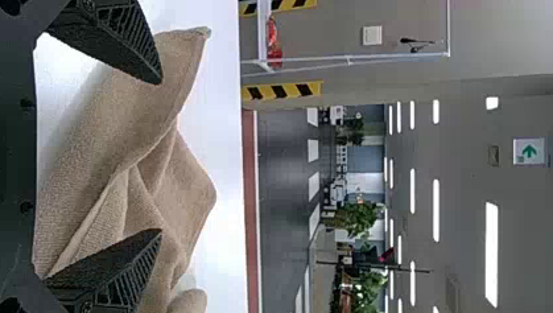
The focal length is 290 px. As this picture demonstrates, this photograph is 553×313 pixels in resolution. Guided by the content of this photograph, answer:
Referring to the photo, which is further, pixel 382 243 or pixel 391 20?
pixel 382 243

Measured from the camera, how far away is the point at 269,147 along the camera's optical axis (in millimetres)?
3671

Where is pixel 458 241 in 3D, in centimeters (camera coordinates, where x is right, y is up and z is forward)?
(296.0, -137.5, 461.3)

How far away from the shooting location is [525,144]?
249.2 cm

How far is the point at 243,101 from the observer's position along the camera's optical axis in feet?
7.391

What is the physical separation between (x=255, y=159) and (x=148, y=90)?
2.851m

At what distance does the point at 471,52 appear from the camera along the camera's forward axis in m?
1.763

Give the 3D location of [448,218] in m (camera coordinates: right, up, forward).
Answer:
(3.084, -1.116, 5.108)

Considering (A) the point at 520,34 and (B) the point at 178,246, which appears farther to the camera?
(A) the point at 520,34

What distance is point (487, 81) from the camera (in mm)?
1810

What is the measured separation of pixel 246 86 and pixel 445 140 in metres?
4.537

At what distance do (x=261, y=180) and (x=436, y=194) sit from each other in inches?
162.57

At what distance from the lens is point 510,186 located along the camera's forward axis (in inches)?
122.69

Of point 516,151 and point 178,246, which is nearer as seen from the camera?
point 178,246

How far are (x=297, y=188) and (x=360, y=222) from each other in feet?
10.972

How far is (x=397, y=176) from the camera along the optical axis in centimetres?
733.9

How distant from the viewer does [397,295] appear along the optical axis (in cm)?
802.3

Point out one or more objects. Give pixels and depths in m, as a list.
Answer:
- folded towel [120, 143]: 0.259 m
